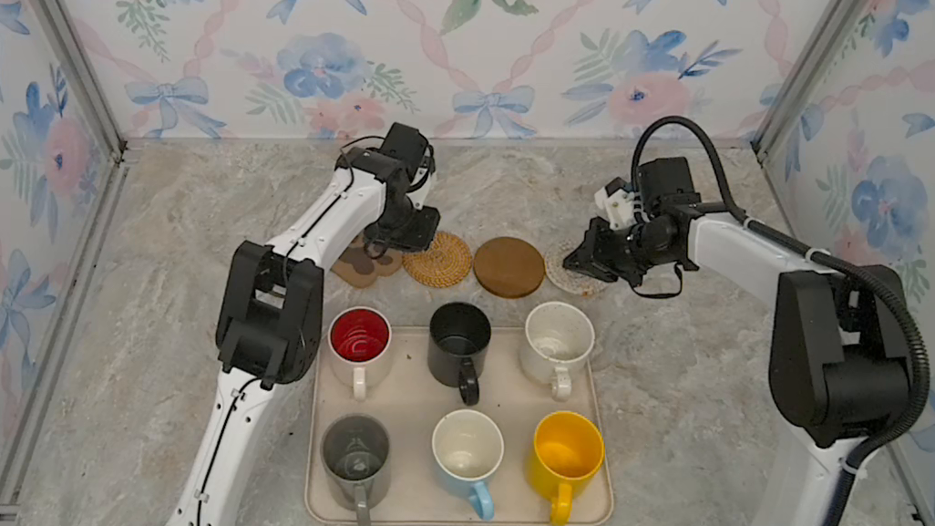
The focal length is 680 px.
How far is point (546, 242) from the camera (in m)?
1.096
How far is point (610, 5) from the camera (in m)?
1.054
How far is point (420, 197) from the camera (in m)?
0.975
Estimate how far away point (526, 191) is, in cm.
116.3
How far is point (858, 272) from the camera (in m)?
0.564
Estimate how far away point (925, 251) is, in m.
0.898
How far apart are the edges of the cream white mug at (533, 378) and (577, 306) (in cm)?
11.6
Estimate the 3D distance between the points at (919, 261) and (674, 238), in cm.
40.3
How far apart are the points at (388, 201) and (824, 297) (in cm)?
46.2
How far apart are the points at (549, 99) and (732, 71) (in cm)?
30.3
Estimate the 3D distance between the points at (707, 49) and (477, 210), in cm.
45.9
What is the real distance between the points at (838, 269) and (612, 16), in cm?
61.1
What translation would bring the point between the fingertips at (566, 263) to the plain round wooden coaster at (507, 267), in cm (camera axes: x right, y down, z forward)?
-7.8, 1.0, 5.8
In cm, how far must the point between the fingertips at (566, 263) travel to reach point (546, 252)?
8.0
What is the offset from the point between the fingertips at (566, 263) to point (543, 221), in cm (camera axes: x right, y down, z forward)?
-0.7, -6.2, 12.6
